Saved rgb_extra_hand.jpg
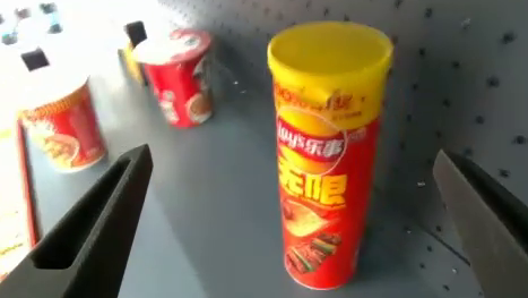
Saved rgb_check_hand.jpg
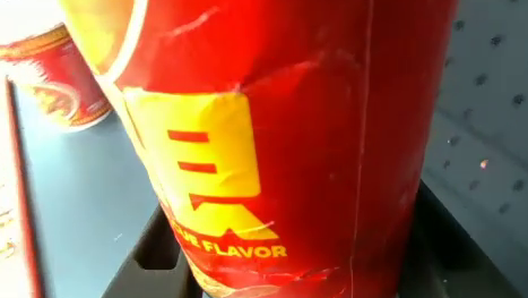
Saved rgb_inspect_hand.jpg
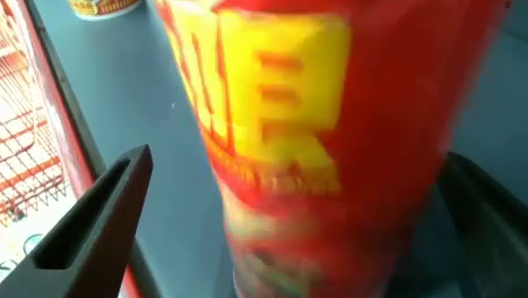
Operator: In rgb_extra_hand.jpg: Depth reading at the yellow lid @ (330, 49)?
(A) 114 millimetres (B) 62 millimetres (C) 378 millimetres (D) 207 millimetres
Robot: D
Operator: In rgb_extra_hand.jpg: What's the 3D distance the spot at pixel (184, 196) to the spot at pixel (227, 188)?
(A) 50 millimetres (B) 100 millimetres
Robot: A
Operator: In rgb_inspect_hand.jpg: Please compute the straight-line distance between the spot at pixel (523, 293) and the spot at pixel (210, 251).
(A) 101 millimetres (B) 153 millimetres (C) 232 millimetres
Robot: B
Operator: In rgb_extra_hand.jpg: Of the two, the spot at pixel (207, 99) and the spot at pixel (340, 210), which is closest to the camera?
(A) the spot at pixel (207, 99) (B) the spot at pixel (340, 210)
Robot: B
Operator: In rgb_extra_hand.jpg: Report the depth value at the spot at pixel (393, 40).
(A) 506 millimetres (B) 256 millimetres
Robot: B
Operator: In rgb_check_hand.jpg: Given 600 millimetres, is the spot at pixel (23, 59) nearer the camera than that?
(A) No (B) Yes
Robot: B
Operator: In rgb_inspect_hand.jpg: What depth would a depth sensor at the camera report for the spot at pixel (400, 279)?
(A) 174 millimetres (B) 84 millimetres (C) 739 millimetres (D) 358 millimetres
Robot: A
